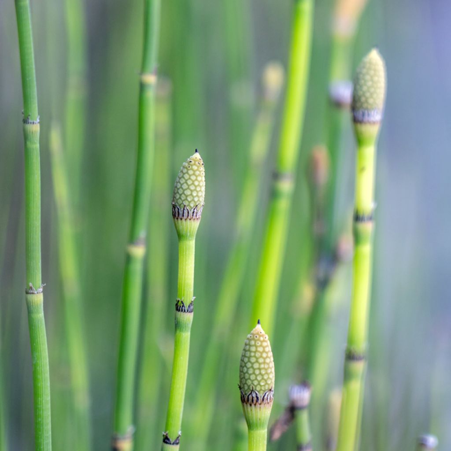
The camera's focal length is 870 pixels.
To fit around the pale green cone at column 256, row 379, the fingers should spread 0.9 cm.
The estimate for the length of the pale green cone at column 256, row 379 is 2.8 cm.
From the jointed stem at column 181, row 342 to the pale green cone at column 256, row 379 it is 2.4 cm.
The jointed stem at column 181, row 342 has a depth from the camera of 23.8 cm.
